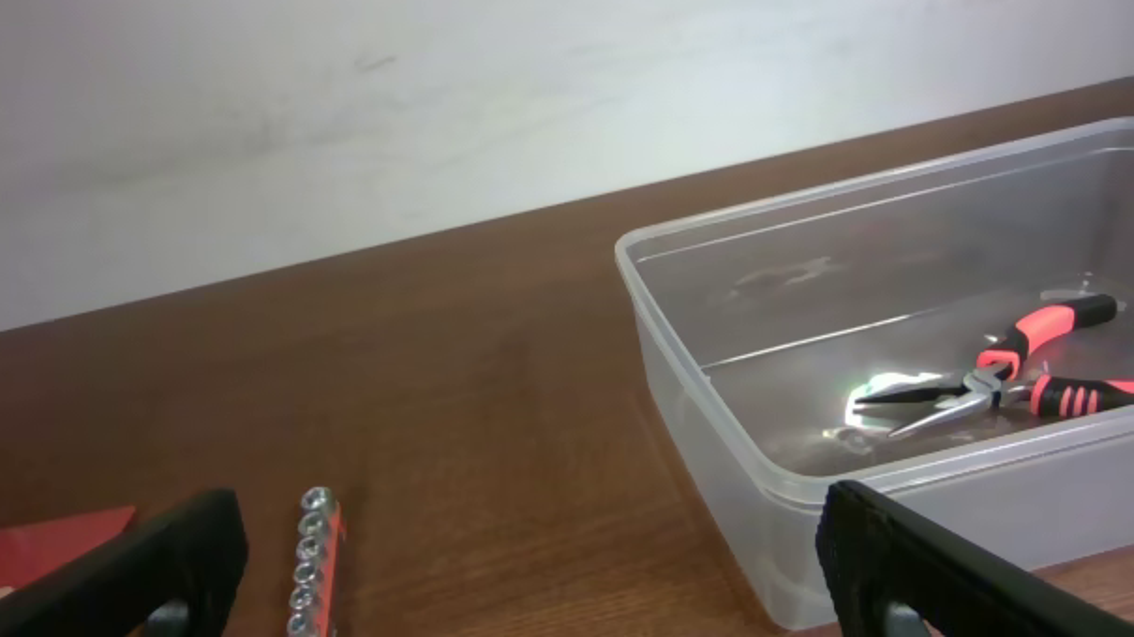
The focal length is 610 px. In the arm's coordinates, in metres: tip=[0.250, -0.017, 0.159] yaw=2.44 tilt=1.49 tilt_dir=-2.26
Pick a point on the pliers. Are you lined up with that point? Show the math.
Pliers: at (1061, 396)
Where the gripper would land if lowered vertically: below the picture
Error right in the picture ≈ 0.232 m
Error up in the picture ≈ 0.159 m
Picture right, in the arm's axes = (cos(yaw), sin(yaw)) = (cos(2.44), sin(2.44)) = (-0.764, 0.645)
Picture up, in the arm's axes = (-sin(yaw), cos(yaw)) = (-0.645, -0.764)
Move = error right * picture right + error up * picture up = 0.232 * (-0.764, 0.645) + 0.159 * (-0.645, -0.764) = (-0.280, 0.028) m
Target = tip + move = (0.250, -0.017) + (-0.280, 0.028) = (-0.030, 0.011) m
Distance to move = sqrt((-0.280)^2 + 0.028^2) = 0.281 m
Lined up (within 0.02 m)? 0.281 >= 0.02, so no
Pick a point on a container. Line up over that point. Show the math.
Container: at (823, 293)
Where the gripper would land if lowered vertically: below the picture
Error right in the picture ≈ 0.152 m
Error up in the picture ≈ 0.245 m
Picture right, in the arm's axes = (cos(yaw), sin(yaw)) = (cos(2.44), sin(2.44)) = (-0.764, 0.645)
Picture up, in the arm's axes = (-sin(yaw), cos(yaw)) = (-0.645, -0.764)
Move = error right * picture right + error up * picture up = 0.152 * (-0.764, 0.645) + 0.245 * (-0.645, -0.764) = (-0.274, -0.089) m
Target = tip + move = (0.250, -0.017) + (-0.274, -0.089) = (-0.024, -0.106) m
Distance to move = sqrt((-0.274)^2 + (-0.089)^2) = 0.288 m
Lined up before the move (within 0.02 m)? 0.288 >= 0.02, so no
